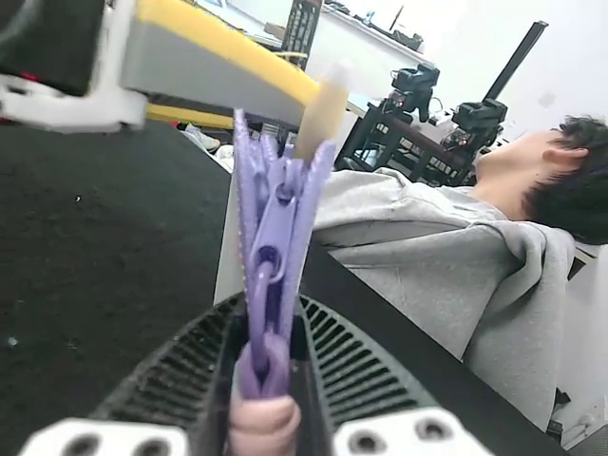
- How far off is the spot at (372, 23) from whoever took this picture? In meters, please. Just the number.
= 1.992
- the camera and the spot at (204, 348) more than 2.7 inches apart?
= Yes.
